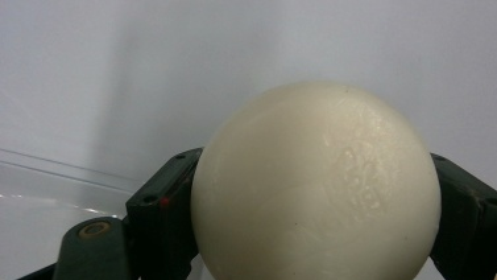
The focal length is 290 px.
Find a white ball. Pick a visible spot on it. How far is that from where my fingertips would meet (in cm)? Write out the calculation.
Where the fingertips would meet: at (303, 177), depth ≈ 11.4 cm
White ball: at (317, 194), depth ≈ 6.5 cm
Forward = object depth - fingertip depth = 6.5 - 11.4 = -4.9 cm
Right of the fingertips ≈ -0.1 cm
Down from the fingertips ≈ 0.1 cm
Straight-line distance = √(forward² + right² + down²) = √((-4.9)² + (-0.1)² + 0.1²) = 4.9 cm
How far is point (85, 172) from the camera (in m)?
0.129
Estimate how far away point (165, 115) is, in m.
0.127
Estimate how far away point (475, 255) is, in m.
0.069
